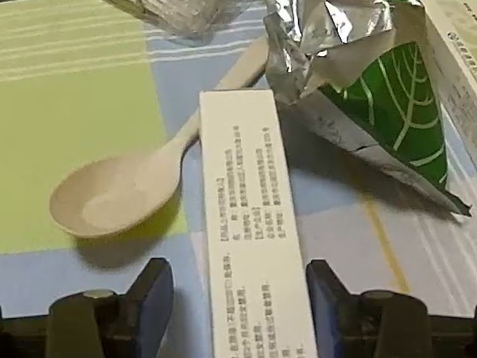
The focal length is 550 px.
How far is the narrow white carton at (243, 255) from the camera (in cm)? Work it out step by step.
True size ≈ 2.6 cm
Endpoints: (206, 259), (300, 250)
Size in pixels = √((300 − 206)² + (259 − 250)²) = 94 px
Distance = focal length × true size / size in pixels = 550 × 2.6 / 94 = 15.2 cm
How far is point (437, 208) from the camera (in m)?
0.21
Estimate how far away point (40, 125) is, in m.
0.23
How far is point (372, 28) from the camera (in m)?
0.21
